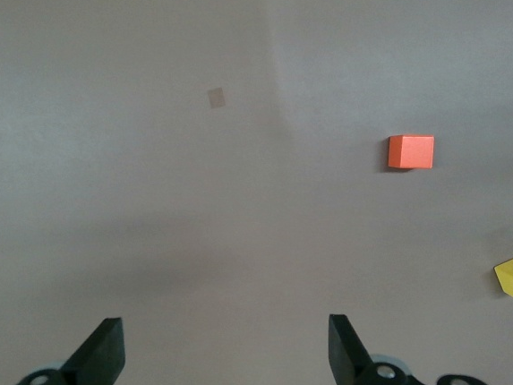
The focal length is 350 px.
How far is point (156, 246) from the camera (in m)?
0.578
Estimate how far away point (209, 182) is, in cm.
56.5
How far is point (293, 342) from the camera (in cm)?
59.8
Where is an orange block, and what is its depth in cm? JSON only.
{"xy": [411, 151], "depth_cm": 51.4}
